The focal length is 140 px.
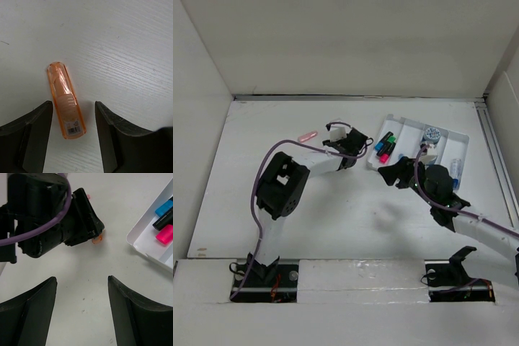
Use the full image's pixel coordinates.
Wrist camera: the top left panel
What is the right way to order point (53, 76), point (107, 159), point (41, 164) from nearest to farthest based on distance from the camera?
point (107, 159), point (41, 164), point (53, 76)

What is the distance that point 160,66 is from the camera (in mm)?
168

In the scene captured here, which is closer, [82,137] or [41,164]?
[41,164]

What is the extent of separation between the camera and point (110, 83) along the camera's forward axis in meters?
0.163

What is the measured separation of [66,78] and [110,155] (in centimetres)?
9.3

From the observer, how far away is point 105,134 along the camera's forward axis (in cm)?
9.0

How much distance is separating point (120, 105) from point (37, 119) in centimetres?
10.0

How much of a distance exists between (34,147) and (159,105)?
0.473ft

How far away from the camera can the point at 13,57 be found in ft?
0.506

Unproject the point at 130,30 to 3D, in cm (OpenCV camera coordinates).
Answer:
(5.0, -6.4, 16.4)

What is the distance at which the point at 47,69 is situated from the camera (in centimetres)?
15.7

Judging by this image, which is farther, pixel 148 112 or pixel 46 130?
pixel 148 112

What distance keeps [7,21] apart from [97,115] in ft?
0.466

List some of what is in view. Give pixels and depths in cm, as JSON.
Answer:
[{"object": "tube", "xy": [63, 97], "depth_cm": 14.7}]

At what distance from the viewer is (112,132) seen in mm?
73

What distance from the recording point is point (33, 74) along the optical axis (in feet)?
0.512

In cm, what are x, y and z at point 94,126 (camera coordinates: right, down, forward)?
(0.9, 4.7, 16.3)

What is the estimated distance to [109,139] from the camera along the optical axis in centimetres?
7.9
